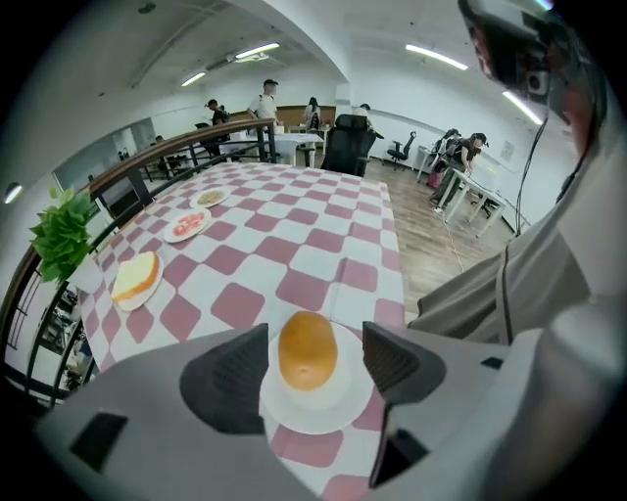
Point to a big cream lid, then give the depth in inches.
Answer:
No big cream lid in view.
how far away is the spot at pixel (310, 286) from the spot at pixel (357, 288)
(in inches)
Answer:
3.5 inches.
